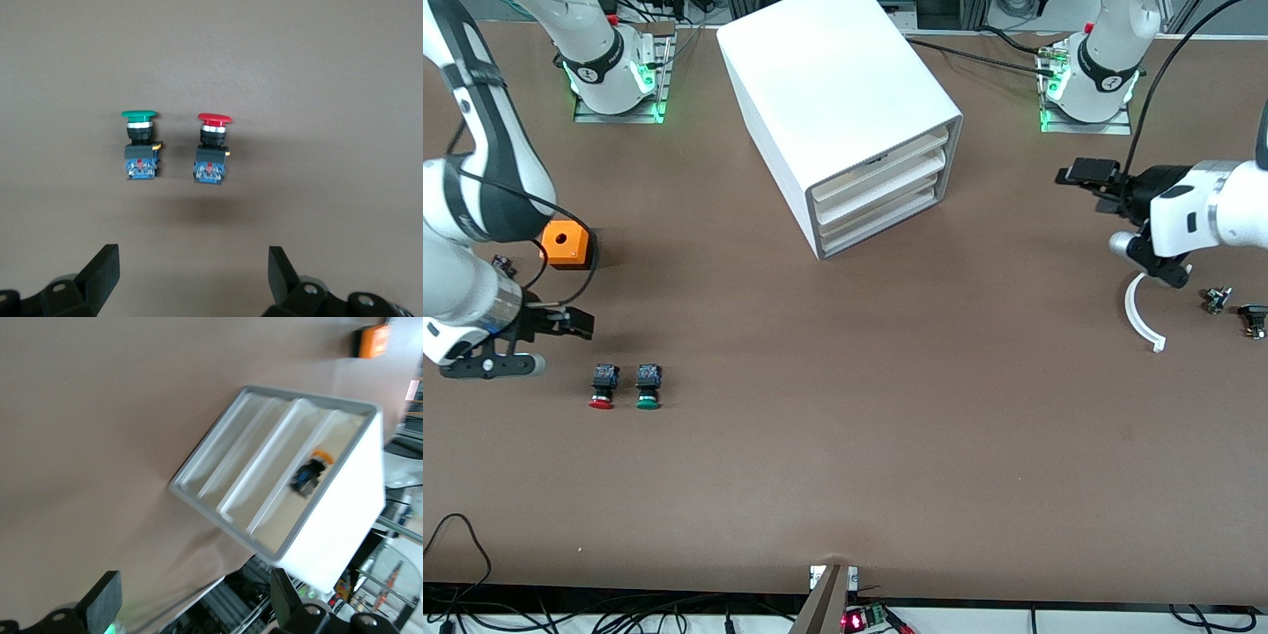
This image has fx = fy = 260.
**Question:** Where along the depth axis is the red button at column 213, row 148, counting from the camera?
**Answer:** 29.2 centimeters

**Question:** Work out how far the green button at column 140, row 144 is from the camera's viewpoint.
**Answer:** 29.0 centimeters

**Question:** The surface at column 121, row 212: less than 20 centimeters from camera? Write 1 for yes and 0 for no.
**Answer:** 0

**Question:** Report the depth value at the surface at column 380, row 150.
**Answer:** 30.6 centimeters

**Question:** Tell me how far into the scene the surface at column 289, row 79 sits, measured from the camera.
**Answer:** 29.5 centimeters

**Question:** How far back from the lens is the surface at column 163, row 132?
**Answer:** 31.1 centimeters

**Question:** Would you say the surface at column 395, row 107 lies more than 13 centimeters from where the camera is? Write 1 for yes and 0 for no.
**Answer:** 1

